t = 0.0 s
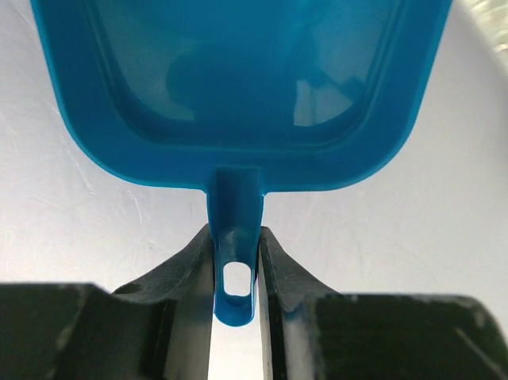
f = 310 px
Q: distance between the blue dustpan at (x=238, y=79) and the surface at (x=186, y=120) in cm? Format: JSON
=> {"estimate_cm": 2.4}
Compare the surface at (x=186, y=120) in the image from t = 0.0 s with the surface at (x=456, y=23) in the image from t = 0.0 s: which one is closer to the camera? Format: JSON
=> {"estimate": "surface at (x=186, y=120) in the image from t = 0.0 s"}
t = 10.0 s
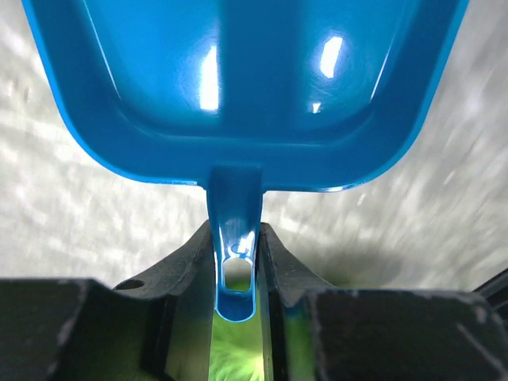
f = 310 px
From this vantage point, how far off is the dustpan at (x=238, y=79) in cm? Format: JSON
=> {"estimate_cm": 11.6}
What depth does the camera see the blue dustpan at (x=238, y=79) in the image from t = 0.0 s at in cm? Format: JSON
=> {"estimate_cm": 10.6}
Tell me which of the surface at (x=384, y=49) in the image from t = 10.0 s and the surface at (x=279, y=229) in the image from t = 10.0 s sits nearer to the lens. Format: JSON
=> {"estimate": "surface at (x=384, y=49) in the image from t = 10.0 s"}
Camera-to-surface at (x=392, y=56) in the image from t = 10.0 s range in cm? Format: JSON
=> {"estimate_cm": 10.7}
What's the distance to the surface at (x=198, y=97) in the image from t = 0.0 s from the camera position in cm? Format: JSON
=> {"estimate_cm": 10.9}
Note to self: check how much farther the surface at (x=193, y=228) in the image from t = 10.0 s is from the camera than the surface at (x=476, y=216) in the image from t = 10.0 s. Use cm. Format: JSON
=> {"estimate_cm": 4.3}
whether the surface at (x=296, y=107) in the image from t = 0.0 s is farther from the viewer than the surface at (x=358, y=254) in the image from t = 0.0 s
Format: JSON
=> {"estimate": false}
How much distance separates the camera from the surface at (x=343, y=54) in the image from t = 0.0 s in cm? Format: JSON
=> {"estimate_cm": 10.1}
